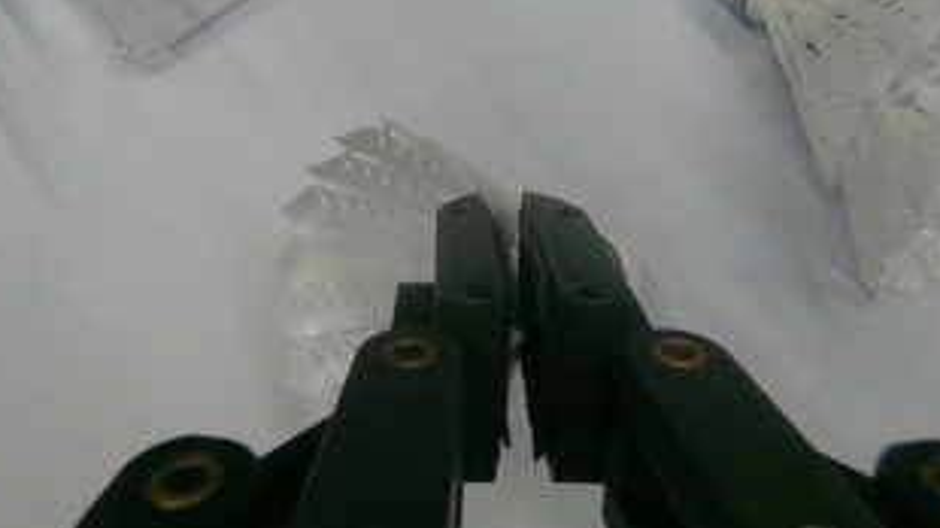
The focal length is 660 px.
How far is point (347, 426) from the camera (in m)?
0.063
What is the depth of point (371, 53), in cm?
19.9
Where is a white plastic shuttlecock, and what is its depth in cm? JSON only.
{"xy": [362, 213], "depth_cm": 14.4}
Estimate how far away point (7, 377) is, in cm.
16.8
